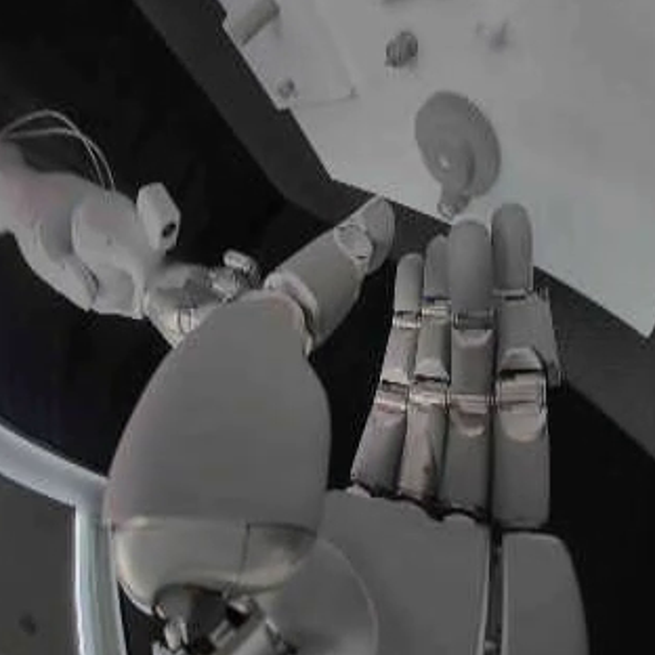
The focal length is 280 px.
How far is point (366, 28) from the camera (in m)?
0.135
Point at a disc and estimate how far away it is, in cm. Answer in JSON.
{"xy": [458, 143], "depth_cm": 14.2}
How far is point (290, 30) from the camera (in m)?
0.169
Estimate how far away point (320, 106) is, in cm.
25.1
